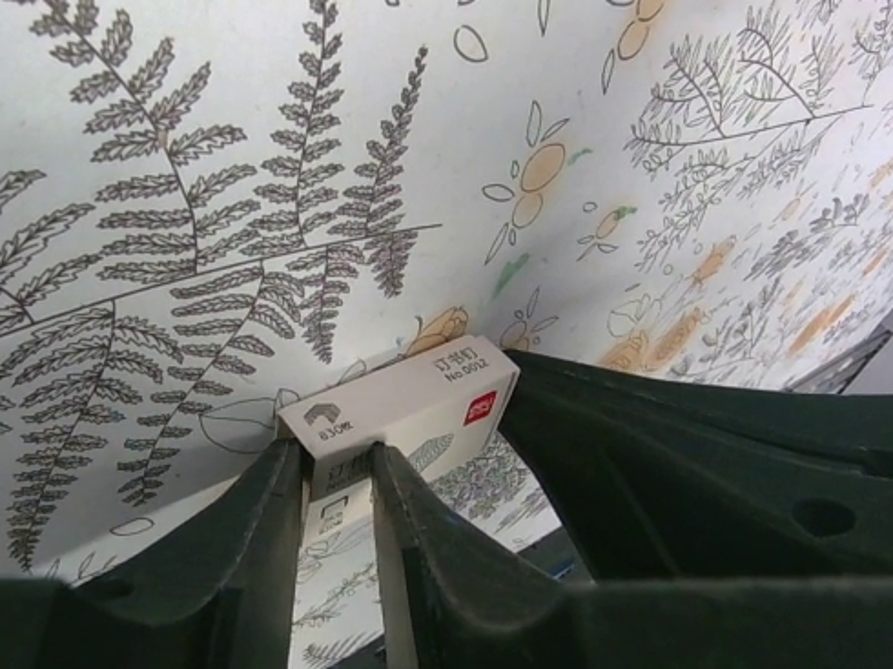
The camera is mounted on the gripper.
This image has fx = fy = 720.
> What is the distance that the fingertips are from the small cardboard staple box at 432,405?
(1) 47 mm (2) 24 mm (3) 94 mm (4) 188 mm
2
